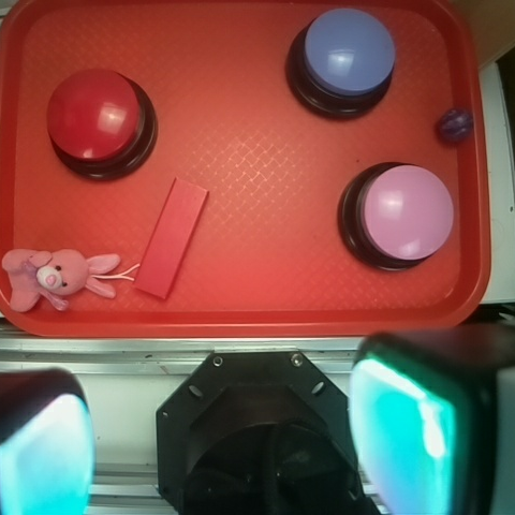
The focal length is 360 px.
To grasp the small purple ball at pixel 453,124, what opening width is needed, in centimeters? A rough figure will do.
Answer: Approx. 3 centimeters
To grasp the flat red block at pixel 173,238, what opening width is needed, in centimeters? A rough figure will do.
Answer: Approx. 3 centimeters
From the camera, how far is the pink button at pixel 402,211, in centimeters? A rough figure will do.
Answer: Approx. 26 centimeters
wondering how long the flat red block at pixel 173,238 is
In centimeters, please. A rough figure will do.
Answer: Approx. 9 centimeters
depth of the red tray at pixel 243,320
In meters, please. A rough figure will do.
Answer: Approx. 0.28 meters
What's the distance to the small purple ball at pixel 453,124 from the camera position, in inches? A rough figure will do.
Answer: Approx. 11 inches
